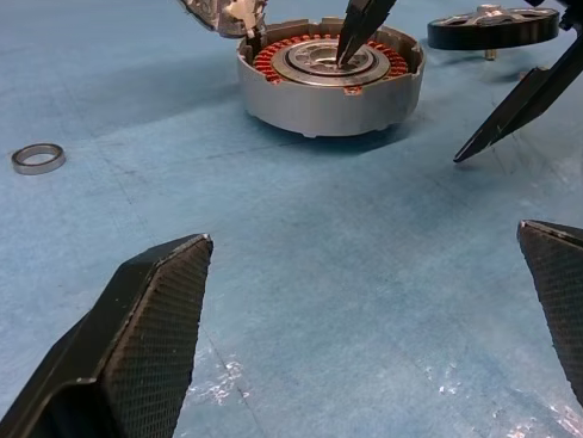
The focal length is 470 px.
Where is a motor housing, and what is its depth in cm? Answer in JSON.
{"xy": [330, 82], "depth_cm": 21.1}
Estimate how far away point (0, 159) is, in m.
0.199
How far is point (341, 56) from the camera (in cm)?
21.6
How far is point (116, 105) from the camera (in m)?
0.241
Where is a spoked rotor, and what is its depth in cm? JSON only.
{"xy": [496, 26], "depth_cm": 28.5}
